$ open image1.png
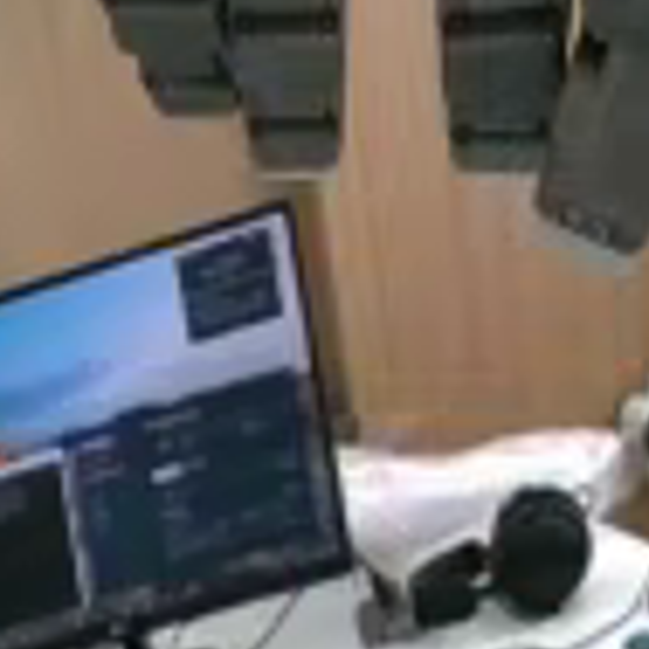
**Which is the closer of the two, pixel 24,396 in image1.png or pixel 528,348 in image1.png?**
pixel 24,396 in image1.png

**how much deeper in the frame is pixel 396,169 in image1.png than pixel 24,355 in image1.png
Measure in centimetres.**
157.5 centimetres

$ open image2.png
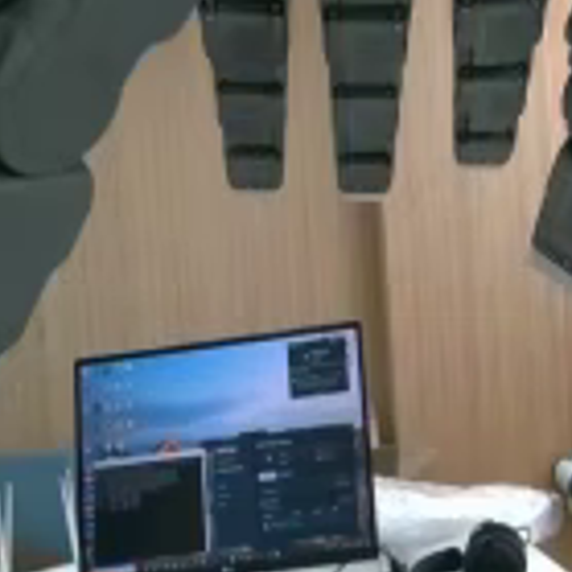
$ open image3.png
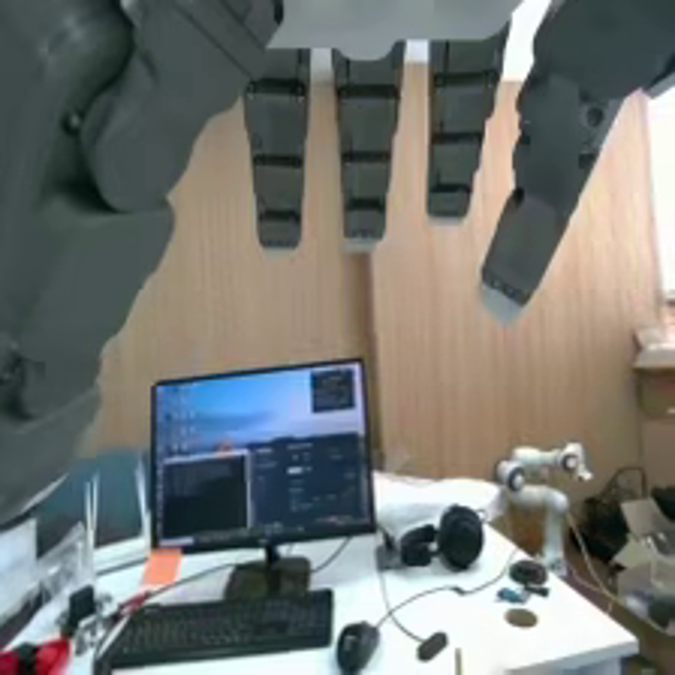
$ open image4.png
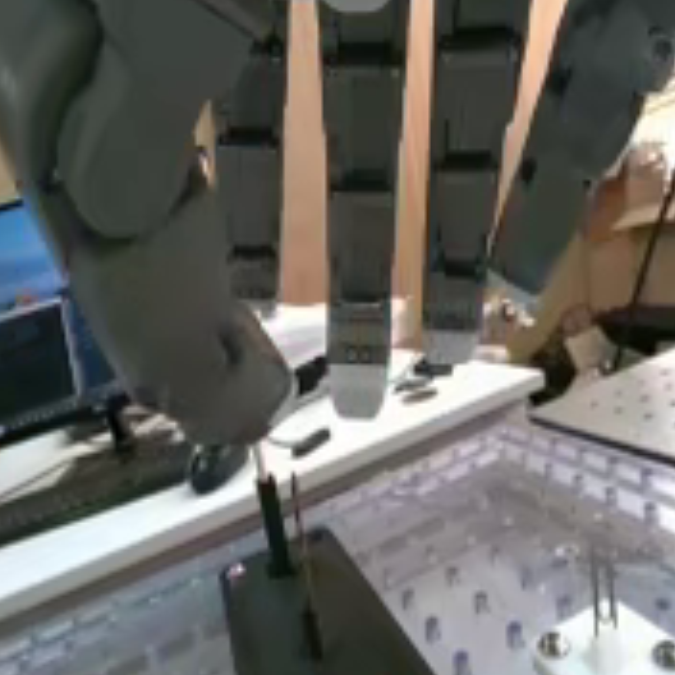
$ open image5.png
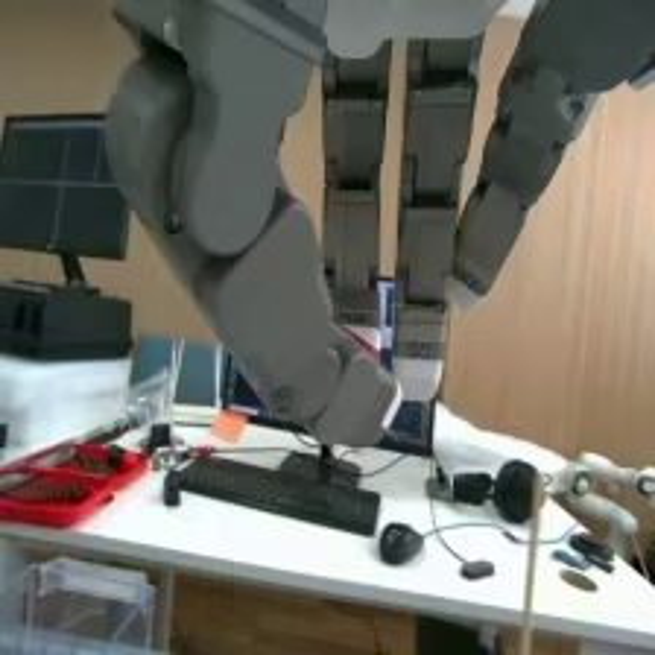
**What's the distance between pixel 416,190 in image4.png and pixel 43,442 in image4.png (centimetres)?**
205.9 centimetres

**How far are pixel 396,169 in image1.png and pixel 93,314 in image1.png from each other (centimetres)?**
165.6 centimetres

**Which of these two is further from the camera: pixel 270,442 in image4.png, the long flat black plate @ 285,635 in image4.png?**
pixel 270,442 in image4.png

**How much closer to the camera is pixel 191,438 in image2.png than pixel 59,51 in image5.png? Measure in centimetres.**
168.5 centimetres

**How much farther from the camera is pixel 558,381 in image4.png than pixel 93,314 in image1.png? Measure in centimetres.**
193.7 centimetres

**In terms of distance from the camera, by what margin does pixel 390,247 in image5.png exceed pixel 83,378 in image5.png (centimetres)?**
157.3 centimetres

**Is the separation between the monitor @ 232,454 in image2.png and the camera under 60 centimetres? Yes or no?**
no

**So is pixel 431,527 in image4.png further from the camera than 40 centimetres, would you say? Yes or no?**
no

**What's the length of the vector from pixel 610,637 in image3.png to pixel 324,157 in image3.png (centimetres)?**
256.1 centimetres

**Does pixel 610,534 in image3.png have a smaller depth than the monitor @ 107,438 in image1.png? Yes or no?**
no

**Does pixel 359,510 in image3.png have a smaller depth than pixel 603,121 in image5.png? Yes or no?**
yes

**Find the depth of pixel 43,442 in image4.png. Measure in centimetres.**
127.5 centimetres

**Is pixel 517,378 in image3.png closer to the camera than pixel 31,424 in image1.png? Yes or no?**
no

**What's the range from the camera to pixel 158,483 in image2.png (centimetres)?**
102.7 centimetres

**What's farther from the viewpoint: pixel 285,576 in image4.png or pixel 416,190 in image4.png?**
pixel 416,190 in image4.png

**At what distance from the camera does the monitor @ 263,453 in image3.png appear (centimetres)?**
101.5 centimetres

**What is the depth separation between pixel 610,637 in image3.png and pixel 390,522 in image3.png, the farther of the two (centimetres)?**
35.6 centimetres

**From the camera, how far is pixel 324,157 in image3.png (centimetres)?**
282.9 centimetres

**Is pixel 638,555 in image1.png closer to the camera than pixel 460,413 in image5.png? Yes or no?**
yes

